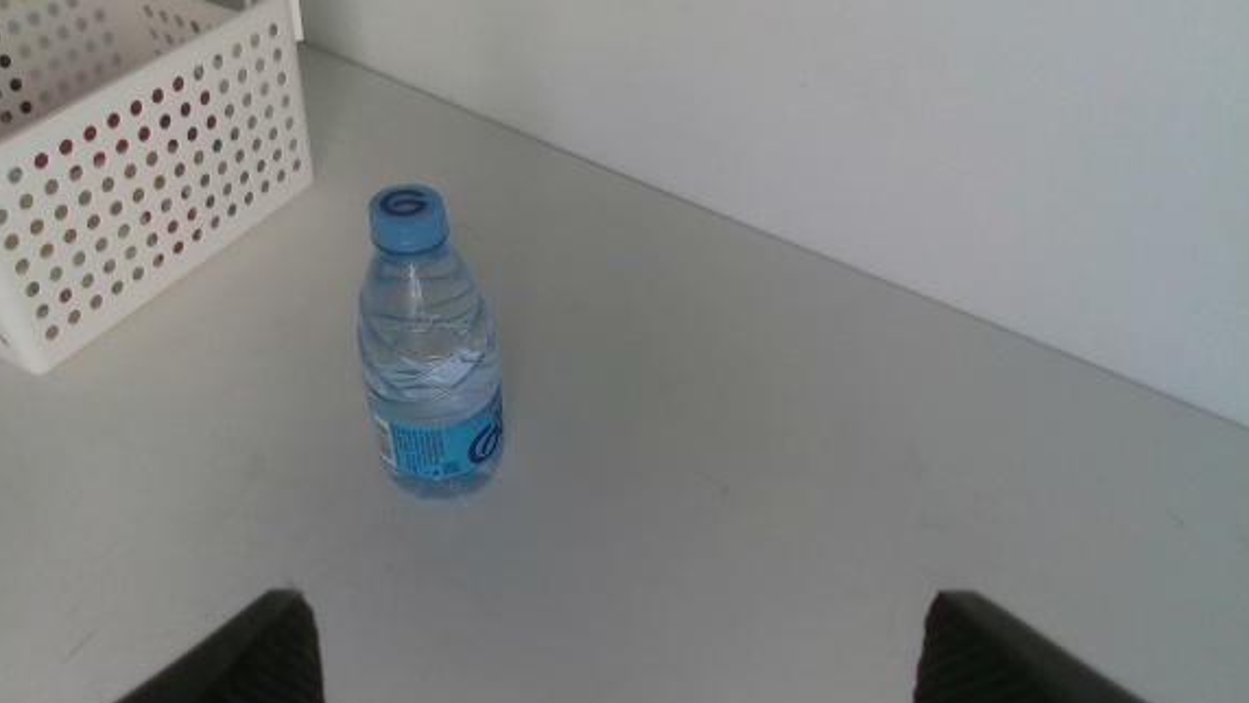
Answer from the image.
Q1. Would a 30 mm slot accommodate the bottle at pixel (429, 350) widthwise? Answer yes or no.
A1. No

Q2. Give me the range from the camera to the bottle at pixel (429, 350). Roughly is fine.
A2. Roughly 0.44 m

